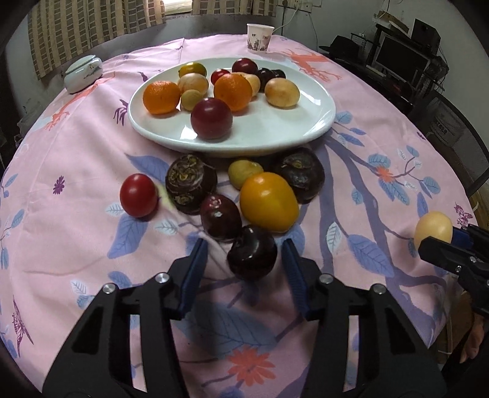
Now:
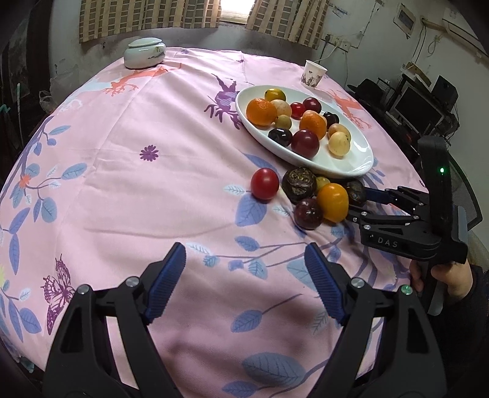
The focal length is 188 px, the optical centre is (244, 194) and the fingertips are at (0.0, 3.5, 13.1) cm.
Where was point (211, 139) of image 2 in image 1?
[105, 151]
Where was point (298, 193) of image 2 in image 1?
[181, 199]
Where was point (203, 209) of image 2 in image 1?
[81, 242]
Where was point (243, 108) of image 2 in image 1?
[140, 100]
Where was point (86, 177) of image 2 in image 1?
[23, 222]
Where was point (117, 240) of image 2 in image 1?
[36, 279]
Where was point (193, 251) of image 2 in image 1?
[72, 291]
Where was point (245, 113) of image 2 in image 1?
[144, 105]
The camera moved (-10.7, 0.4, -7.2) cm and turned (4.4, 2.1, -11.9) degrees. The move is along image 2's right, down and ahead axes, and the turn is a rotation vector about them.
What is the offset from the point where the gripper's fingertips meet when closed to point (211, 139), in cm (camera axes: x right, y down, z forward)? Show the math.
Match in image 1: (105, 151)
Lens distortion: too large to triangulate
Depth by eye ≈ 24.0 cm
Right of the camera ≈ -4.4 cm
Down from the camera ≈ -7.3 cm
From the fingertips = (right, down, depth) - fingertips = (-4.4, -7.3, 24.0) - (0.0, 3.5, 13.1) = (-4.4, -10.8, 10.9) cm
If I closed now, would that point be between the fingertips? no
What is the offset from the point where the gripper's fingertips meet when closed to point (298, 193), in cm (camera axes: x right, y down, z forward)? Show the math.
Match in image 1: (181, 199)
Lens distortion: small
With the camera's turn undone = (181, 199) rotated by (-4.4, -2.1, 11.9) degrees = (172, 200)
Disparity in x = 172 - 298 = -126 px
Pixels from centre = 172 - 244 = -72 px
Depth = (focal length · move right - pixels from centre · move ahead) / disparity = (188 · (-10.7) - (-72) · (-7.2)) / (-126) = (-2011.6 - 518.4) / (-126) = -2530 / (-126) = 20.1 cm
Right of the camera ≈ 6.0 cm
Down from the camera ≈ -0.1 cm
From the fingertips = (right, down, depth) - fingertips = (6.0, -0.1, 20.1) - (0.0, 3.5, 13.1) = (6.0, -3.6, 7.0) cm
If I closed now, would that point be between the fingertips? no
